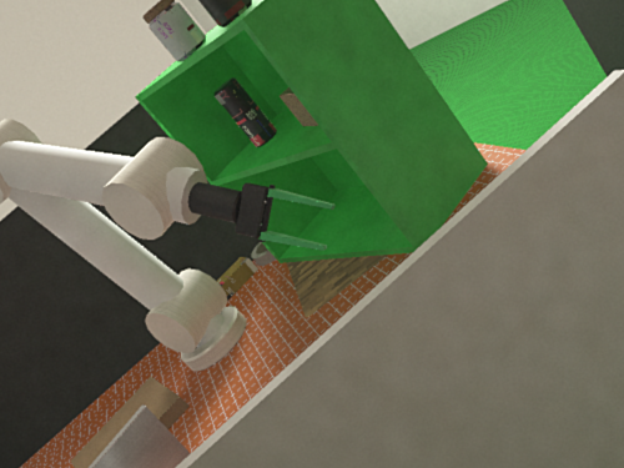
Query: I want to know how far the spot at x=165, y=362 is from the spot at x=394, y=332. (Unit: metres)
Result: Roughly 0.812 m.
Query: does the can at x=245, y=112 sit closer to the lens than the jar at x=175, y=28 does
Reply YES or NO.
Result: NO.
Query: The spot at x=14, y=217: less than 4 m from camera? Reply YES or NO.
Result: YES.
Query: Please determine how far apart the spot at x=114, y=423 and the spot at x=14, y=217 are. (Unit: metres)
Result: Roughly 0.600 m.
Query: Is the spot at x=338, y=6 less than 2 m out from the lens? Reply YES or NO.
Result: YES.
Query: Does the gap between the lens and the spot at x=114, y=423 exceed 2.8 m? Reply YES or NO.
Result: NO.
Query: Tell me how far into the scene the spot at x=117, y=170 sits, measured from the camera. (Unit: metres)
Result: Roughly 1.074 m.
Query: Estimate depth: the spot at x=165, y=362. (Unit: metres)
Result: Roughly 1.484 m.
